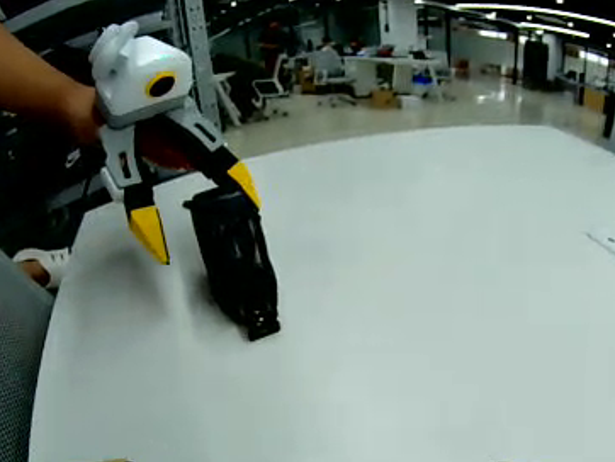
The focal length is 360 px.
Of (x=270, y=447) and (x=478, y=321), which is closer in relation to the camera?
(x=270, y=447)

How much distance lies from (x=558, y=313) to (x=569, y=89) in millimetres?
6084

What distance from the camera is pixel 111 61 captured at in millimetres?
238

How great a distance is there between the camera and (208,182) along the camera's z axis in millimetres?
574

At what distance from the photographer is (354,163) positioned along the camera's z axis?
55.9 centimetres

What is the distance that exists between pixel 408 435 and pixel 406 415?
0.046 ft

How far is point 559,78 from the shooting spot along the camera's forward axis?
4398 millimetres

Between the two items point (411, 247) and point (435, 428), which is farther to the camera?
point (411, 247)

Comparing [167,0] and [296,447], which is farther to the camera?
[167,0]

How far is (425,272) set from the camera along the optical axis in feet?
0.979

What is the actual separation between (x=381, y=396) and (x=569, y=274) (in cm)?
22.6

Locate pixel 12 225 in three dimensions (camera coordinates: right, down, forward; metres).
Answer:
(-1.047, -0.071, 0.970)

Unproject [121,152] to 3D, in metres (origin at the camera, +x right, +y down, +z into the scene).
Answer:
(-0.168, -0.077, 0.294)

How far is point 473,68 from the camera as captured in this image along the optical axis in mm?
5035

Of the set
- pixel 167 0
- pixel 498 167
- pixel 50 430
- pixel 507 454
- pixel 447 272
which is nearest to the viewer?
pixel 507 454

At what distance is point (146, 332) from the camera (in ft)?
0.888

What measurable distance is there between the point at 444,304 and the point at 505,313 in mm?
50

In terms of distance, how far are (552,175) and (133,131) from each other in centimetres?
58.6

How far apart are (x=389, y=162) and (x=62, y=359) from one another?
20.04 inches

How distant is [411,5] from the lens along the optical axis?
4.901m

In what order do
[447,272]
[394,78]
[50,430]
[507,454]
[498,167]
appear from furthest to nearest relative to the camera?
[394,78] → [498,167] → [447,272] → [50,430] → [507,454]

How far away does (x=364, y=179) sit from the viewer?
49.9 centimetres

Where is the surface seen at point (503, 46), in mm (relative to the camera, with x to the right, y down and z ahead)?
(3137, -3177, 4742)
